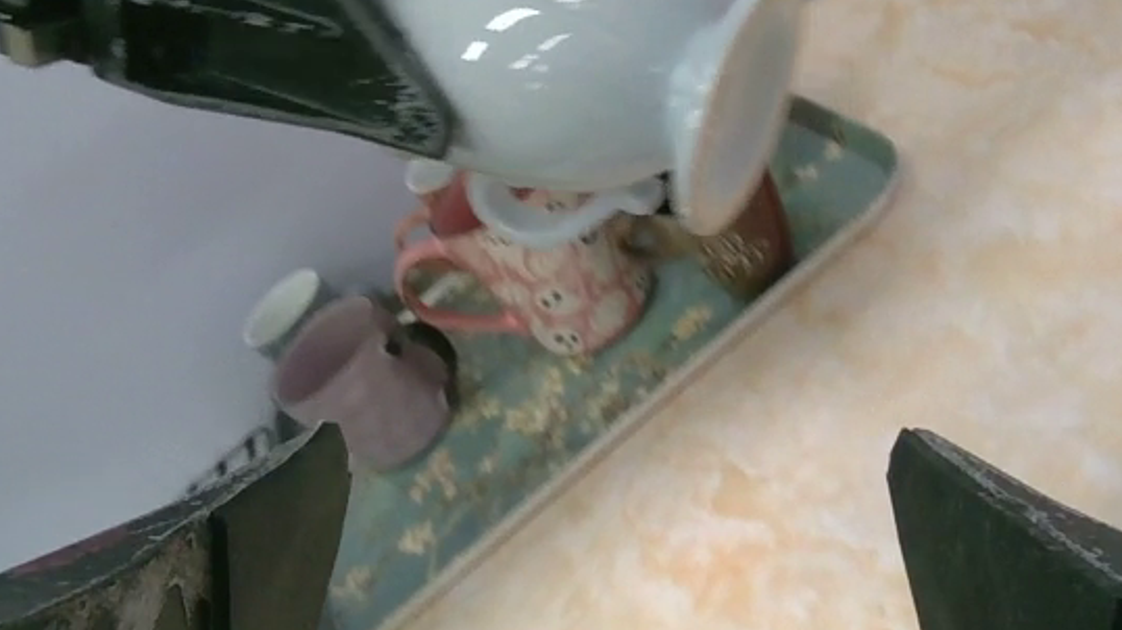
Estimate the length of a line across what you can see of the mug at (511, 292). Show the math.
Actual size ~ 15.1 cm
Endpoints: (401, 296), (651, 287)
Size in the image = sqrt((651 - 401)**2 + (296 - 287)**2) = 250 px
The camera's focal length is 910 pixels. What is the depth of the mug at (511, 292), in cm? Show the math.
Distance from the camera = focal length * actual size / size in the image = 910 * 15.1 / 250 = 55.0 cm
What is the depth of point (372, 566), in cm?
54.6
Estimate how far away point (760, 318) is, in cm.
50.8
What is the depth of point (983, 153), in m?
0.504
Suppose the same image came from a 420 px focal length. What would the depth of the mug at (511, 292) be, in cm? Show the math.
Distance from the camera = focal length * actual size / size in the image = 420 * 15.1 / 250 = 25.4 cm
